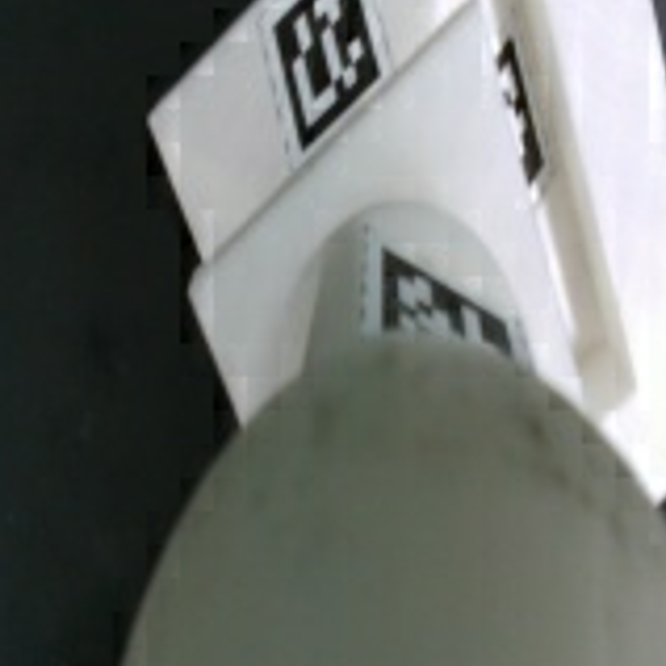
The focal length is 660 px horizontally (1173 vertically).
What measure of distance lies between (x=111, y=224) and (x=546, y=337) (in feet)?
0.379

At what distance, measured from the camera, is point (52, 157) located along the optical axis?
0.573ft

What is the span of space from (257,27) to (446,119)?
0.064 m

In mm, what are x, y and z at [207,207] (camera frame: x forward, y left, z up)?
(164, 31, 17)

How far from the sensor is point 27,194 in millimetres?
177

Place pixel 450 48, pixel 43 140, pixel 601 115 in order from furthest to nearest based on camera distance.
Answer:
1. pixel 43 140
2. pixel 601 115
3. pixel 450 48

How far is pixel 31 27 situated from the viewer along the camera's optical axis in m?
0.168

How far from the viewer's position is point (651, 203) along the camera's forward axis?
14.6cm

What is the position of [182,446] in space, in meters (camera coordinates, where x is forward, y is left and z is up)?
(0.191, 0.043, -0.018)

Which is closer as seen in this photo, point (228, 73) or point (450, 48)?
point (450, 48)

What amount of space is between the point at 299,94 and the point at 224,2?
29mm

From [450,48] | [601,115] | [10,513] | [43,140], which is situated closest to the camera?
[450,48]

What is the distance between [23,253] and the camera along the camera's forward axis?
0.179m

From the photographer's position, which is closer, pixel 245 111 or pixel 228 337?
pixel 228 337

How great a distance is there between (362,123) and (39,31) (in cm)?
9.9

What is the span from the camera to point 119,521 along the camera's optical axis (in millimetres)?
195

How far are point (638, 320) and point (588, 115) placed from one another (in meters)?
0.031

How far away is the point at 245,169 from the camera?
157 mm

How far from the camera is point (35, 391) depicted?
0.614 feet

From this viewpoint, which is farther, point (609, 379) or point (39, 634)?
point (39, 634)

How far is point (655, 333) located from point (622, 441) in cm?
1.7

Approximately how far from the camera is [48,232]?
0.585ft

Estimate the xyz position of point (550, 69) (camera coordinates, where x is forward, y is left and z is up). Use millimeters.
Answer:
(143, -47, 32)
